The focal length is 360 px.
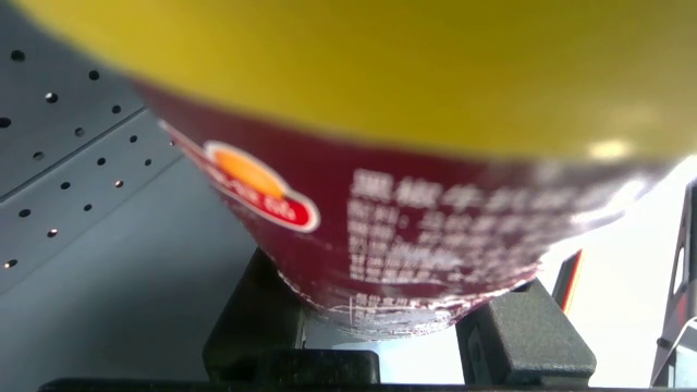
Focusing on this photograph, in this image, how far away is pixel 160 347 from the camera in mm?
208

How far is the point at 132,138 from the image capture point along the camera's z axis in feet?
0.803

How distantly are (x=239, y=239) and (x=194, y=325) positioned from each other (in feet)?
0.203

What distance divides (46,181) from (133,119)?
6.2cm

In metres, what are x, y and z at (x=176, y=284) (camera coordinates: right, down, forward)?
(-0.110, 0.055, 0.230)

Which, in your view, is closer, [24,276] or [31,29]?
[31,29]

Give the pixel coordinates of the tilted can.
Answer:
(437, 228)

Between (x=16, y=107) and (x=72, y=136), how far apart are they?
0.031 metres

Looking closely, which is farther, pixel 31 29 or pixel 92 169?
pixel 92 169

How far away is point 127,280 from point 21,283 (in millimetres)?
63

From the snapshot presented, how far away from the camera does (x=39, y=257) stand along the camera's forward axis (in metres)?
0.226

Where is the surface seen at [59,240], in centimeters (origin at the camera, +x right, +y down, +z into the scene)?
(-18.9, 2.7, 23.2)

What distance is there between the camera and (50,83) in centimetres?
18.9

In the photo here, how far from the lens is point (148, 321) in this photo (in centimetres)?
21.6

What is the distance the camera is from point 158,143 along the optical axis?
0.262 metres

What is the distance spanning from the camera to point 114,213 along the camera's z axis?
0.835 ft

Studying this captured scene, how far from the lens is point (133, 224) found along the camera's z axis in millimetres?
251
